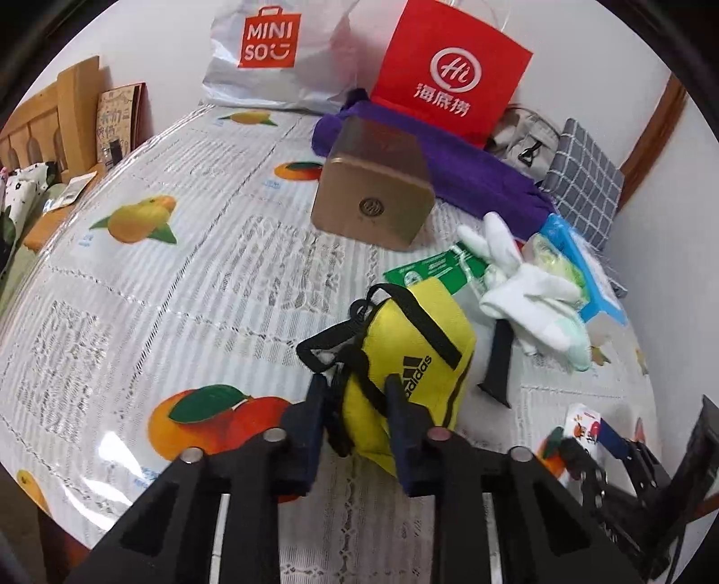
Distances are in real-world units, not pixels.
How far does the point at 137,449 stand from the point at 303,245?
0.550ft

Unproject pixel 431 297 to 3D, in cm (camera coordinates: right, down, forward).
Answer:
(4.2, -0.8, 14.8)

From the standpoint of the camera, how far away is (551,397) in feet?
0.599

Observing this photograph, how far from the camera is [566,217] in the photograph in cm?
41.0

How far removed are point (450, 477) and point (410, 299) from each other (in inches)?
3.71

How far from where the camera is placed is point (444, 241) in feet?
0.819

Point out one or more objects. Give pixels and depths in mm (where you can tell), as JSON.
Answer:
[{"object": "purple towel", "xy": [471, 179]}, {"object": "red paper bag", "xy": [449, 77]}, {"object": "brown box", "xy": [374, 196], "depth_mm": 178}, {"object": "fruit-print tablecloth", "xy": [180, 270], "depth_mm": 150}, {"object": "white Miniso bag", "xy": [273, 50]}]

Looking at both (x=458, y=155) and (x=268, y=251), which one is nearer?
(x=268, y=251)

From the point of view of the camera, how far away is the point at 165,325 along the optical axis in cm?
12.9

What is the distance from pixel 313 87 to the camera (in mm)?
302

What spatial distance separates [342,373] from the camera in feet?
0.389

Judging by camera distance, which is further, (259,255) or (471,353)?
(259,255)

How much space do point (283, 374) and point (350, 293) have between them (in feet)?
0.228

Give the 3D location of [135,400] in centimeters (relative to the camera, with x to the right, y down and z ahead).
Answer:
(-11.1, 4.5, 10.2)

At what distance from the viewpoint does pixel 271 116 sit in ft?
1.009

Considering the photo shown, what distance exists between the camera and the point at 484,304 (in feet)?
0.616

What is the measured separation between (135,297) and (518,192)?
1.659 feet

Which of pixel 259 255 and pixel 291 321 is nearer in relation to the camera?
pixel 291 321
